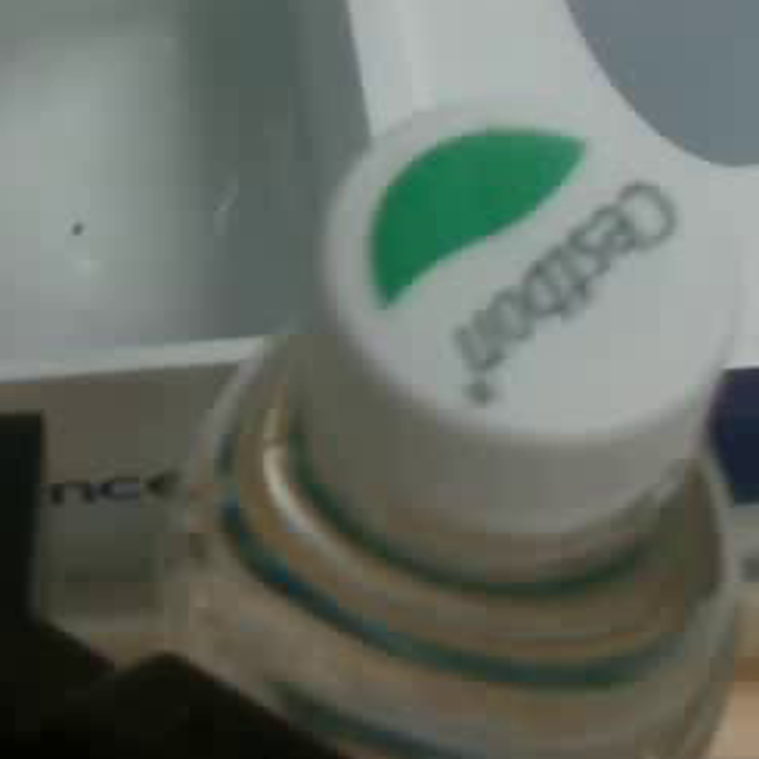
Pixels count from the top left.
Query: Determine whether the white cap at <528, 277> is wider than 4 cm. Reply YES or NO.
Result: NO
